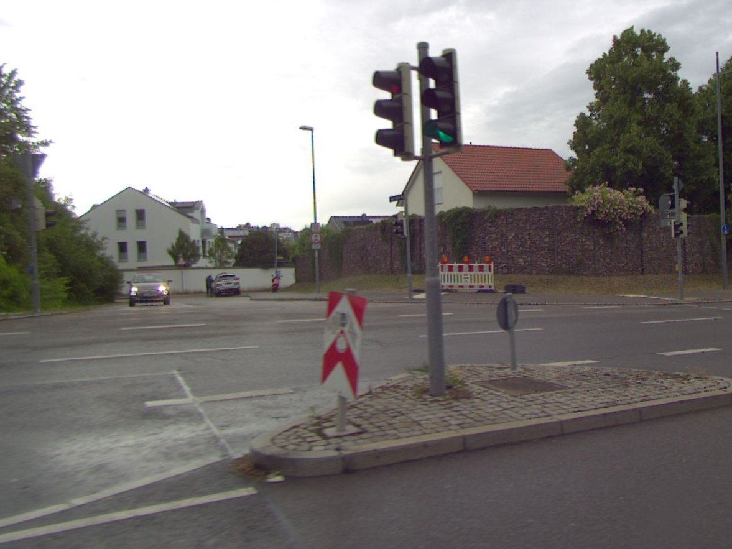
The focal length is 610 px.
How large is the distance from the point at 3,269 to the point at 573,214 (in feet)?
68.1

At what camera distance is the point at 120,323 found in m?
13.0

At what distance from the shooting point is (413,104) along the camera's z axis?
584 cm

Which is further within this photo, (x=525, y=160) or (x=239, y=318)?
(x=525, y=160)

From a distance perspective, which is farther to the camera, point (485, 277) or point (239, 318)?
point (485, 277)

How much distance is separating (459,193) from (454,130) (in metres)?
35.2

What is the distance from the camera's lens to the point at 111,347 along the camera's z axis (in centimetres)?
1006

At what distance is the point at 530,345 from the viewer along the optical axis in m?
10.2

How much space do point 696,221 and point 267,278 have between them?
126ft

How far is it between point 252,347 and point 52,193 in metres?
34.2

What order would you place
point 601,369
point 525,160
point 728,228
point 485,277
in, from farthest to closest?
point 525,160 > point 728,228 > point 485,277 > point 601,369

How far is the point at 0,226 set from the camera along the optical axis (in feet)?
73.9

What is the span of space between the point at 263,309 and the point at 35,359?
7.15 metres

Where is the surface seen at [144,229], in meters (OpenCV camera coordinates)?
(-20.93, -4.24, 61.51)

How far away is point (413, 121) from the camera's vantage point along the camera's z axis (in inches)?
231

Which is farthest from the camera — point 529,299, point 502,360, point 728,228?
point 728,228

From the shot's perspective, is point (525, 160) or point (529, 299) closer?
point (529, 299)

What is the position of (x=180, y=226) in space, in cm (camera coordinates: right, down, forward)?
(-1766, -454, 6161)

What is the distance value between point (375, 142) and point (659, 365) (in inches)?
201

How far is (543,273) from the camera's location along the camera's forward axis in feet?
80.3

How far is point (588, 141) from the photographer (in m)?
34.3

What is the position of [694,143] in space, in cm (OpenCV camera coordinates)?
(1850, -709, 3239)

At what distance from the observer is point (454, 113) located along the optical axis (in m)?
5.30
